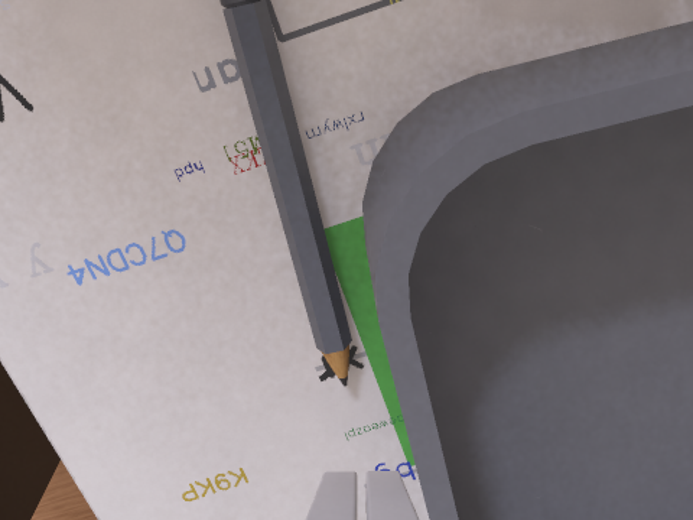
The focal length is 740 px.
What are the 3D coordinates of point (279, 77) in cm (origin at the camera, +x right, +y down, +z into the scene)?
(-1.7, -4.5, 18.3)

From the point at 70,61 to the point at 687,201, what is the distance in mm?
170

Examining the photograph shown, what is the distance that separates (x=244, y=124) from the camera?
0.195 m

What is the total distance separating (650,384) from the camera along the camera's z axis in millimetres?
228

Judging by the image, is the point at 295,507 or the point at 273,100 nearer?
the point at 273,100

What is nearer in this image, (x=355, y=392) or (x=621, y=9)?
(x=621, y=9)

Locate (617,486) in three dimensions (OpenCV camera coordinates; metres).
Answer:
(0.090, 0.075, 0.243)

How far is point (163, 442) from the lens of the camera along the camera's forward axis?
232mm

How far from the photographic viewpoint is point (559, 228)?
206mm

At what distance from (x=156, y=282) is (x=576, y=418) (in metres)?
0.136

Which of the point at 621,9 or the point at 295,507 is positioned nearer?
the point at 621,9

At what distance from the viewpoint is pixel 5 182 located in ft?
0.650

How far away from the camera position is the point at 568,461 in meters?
0.238

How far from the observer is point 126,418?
0.228m

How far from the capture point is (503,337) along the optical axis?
0.219m

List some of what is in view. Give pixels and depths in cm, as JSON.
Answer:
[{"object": "pencil", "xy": [289, 176], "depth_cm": 19.0}]

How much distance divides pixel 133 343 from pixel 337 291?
6.3 cm

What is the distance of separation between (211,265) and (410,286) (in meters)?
0.057
